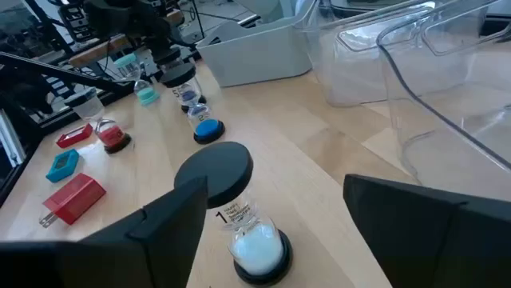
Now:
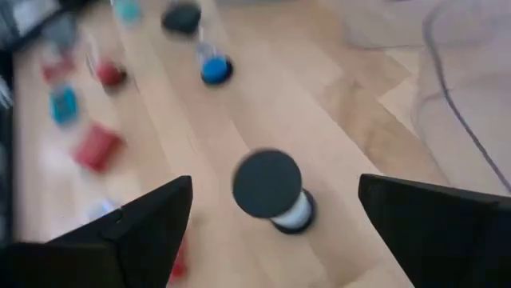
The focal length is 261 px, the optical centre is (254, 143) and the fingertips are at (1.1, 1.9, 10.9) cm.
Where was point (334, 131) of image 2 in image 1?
[318, 174]
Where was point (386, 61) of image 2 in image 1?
[367, 113]
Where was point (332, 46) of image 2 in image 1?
[317, 107]
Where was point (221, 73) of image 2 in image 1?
[212, 132]
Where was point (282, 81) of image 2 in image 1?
[269, 136]
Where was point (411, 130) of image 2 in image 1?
[400, 167]
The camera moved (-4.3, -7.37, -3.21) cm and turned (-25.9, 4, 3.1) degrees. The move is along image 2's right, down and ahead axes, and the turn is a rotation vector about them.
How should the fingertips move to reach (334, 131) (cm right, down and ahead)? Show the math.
In image 1: (318, 174)
Lens distortion: small
With the camera's turn undone = (318, 174) rotated by (25.9, -4, -3.1) degrees = (300, 50)
Disparity in y = 50 - 131 = -81 px
Pixels from centre = 50 - 143 = -93 px
Depth = (focal length × move down - pixels from centre × move ahead) / disparity = (261 × (-7.37) - (-93) × (-3.21)) / (-81) = (-1923.57 - 298.53) / (-81) = -2222.1 / (-81) = 27.4 cm
Right of the camera = (x - centre x) × depth / focal length = (334 - 254) × 27.4 / 261 = 8.4 cm
Down from the camera = (y - centre y) × depth / focal length = (131 - 143) × 27.4 / 261 = -1.3 cm
From the fingertips = (right, down, depth) - fingertips = (8.4, -1.3, 27.4) - (1.1, 1.9, 10.9) = (7.3, -3.2, 16.5) cm
Would the fingertips close on that exact spot? no
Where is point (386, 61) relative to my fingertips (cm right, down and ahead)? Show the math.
In image 1: (367, 113)
Lens distortion: small
With the camera's turn undone = (367, 113) rotated by (25.9, -4, -3.1) degrees = (358, -27)
Disparity in y = -27 - 61 = -88 px
Pixels from centre = -27 - 143 = -170 px
Depth = (focal length × move down - pixels from centre × move ahead) / disparity = (261 × (-7.37) - (-170) × (-3.21)) / (-88) = (-1923.57 - 545.7) / (-88) = -2469.27 / (-88) = 28.1 cm
Right of the camera = (x - centre x) × depth / focal length = (386 - 254) × 28.1 / 261 = 14.2 cm
Down from the camera = (y - centre y) × depth / focal length = (61 - 143) × 28.1 / 261 = -8.8 cm
From the fingertips = (right, down, depth) - fingertips = (14.2, -8.8, 28.1) - (1.1, 1.9, 10.9) = (13.1, -10.7, 17.2) cm
Would the fingertips close on that exact spot? no
